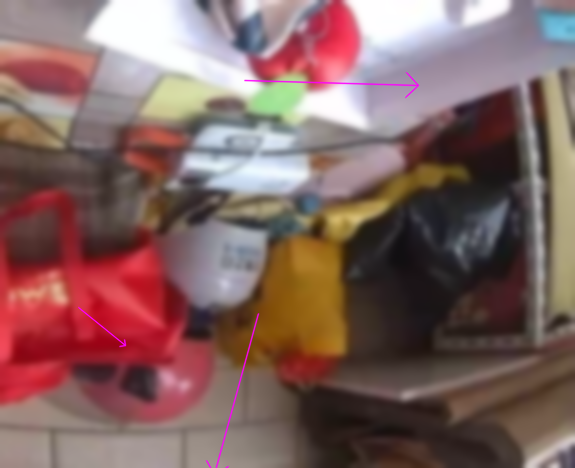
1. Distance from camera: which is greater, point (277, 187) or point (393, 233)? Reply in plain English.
Looks like point (393, 233).
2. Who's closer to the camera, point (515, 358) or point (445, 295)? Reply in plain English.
It looks like point (515, 358) is nearer.
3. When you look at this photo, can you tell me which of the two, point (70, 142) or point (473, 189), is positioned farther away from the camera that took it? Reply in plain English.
Point (473, 189) lies farther out.
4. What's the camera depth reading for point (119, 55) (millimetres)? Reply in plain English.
About 337 millimetres from the camera.
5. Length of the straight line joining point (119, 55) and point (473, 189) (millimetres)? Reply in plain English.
roughly 815 millimetres
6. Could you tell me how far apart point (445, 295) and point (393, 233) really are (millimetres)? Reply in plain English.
Roughly 226 millimetres.
